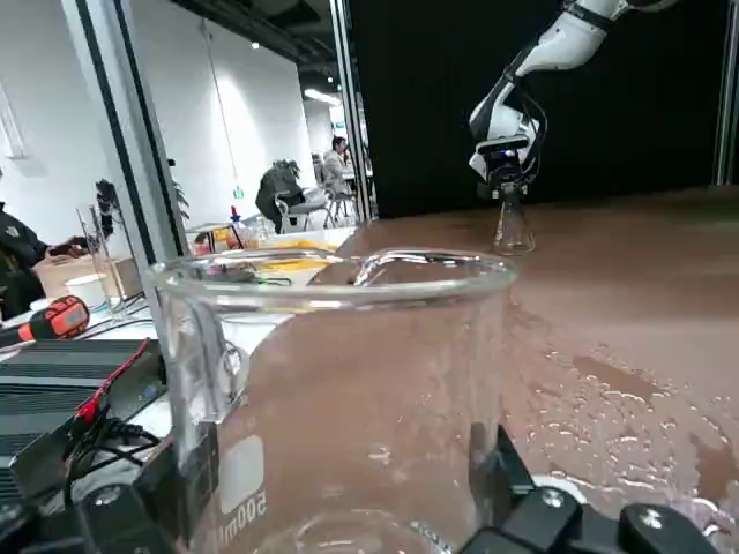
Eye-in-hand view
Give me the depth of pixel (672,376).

roughly 456 millimetres

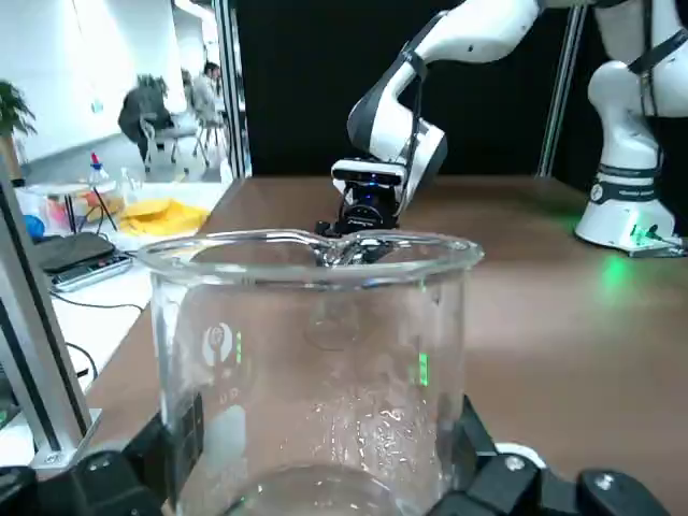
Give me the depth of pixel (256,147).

roughly 1515 millimetres

